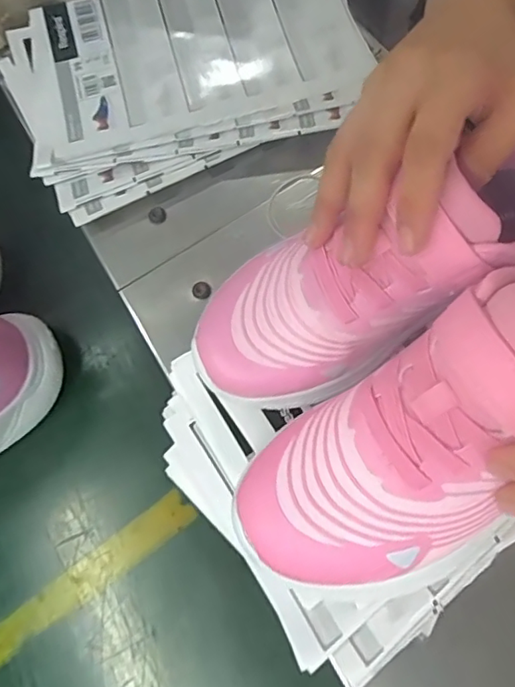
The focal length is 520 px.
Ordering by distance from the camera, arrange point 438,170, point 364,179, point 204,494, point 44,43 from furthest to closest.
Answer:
1. point 44,43
2. point 204,494
3. point 364,179
4. point 438,170

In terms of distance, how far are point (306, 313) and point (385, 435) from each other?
6.8 centimetres

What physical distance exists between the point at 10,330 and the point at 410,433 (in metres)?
0.24

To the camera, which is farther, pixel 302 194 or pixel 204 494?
pixel 302 194

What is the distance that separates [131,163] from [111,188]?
0.89 inches

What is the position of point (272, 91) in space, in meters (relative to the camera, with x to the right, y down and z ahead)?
(0.011, -0.184, 0.359)

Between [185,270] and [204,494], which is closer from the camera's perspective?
[204,494]

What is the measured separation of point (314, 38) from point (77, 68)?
0.18 meters

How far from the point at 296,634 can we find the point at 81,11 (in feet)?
1.43

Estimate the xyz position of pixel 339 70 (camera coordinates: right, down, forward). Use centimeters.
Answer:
(6.0, -20.2, 35.7)

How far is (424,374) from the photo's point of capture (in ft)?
0.71

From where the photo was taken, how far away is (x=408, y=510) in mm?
229

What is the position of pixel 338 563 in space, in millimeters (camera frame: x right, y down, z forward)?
(36, 91, 241)

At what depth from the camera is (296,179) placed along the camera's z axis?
1.172 feet

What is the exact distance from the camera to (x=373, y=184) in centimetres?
22.1

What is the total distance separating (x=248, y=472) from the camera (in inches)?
10.58

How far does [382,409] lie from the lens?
0.23 meters

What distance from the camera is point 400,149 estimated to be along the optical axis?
0.697 feet

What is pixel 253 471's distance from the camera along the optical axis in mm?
267

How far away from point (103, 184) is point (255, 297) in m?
0.17

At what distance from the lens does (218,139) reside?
1.165 feet

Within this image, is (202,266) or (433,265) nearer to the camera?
(433,265)

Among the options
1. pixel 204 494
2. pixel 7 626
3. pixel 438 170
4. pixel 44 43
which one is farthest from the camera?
pixel 44 43
